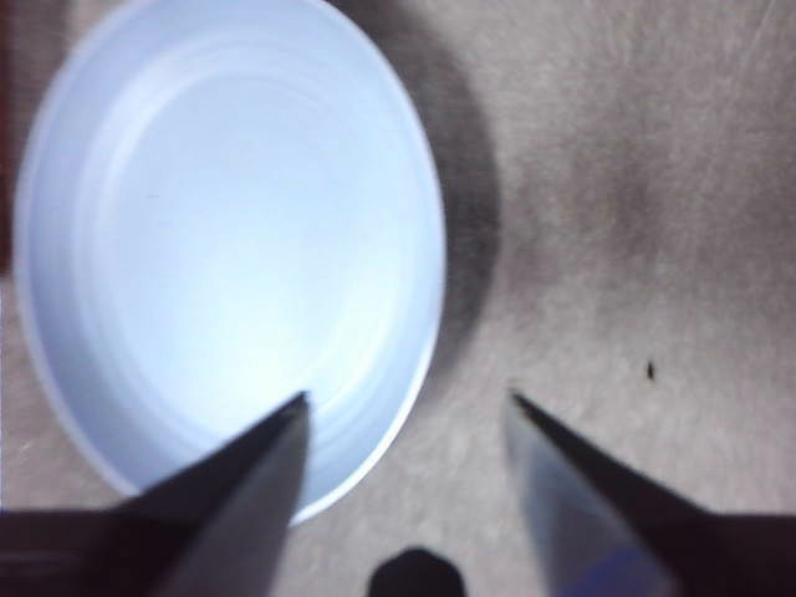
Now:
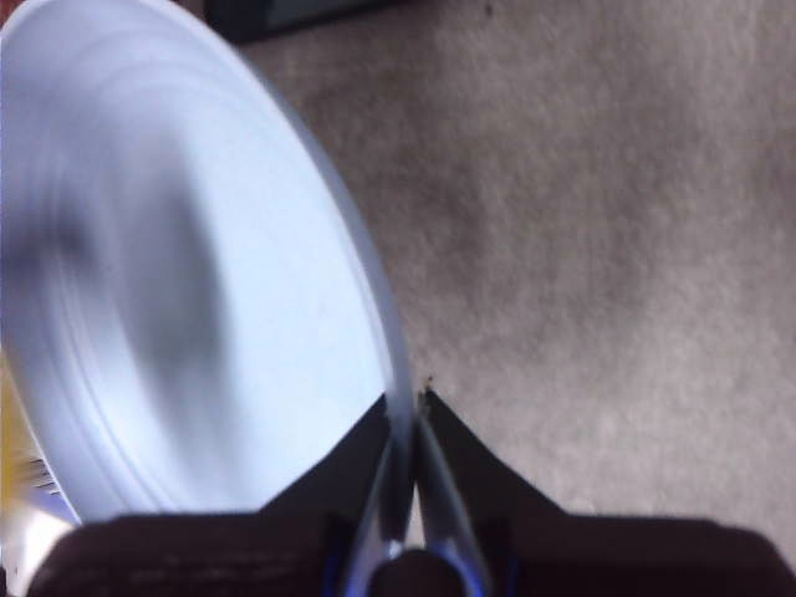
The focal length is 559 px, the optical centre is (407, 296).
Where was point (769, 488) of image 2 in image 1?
hidden
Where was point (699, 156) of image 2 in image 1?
[566, 167]
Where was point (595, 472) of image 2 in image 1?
[445, 492]
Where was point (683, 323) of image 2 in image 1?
[539, 344]
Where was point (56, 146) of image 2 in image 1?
out of view
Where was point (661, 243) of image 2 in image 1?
[522, 257]
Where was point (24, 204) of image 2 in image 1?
out of view
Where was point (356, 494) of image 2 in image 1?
on the gripper
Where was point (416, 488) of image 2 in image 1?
on the gripper
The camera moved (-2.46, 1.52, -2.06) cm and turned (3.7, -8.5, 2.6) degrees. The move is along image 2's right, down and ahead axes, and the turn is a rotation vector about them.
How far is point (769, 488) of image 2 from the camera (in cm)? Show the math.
Same point in image 1: hidden, so can't triangulate
Estimated depth ≈ 18.2 cm
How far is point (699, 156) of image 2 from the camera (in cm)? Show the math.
Same point in image 1: (566, 167)
Lens distortion: small
Corrected for the turn = (566, 167) rotated by (-3.7, 8.5, -2.6) degrees = (652, 189)
Disparity in x = 652 - 699 = -47 px
Pixels from centre = 652 - 407 = 245 px
Depth = (focal length * move right - pixels from centre * move ahead) / disparity = (559 * (-2.46) - 245 * (-2.06)) / (-47) = (-1375.14 - (-504.7)) / (-47) = -870.44 / (-47) = 18.5 cm
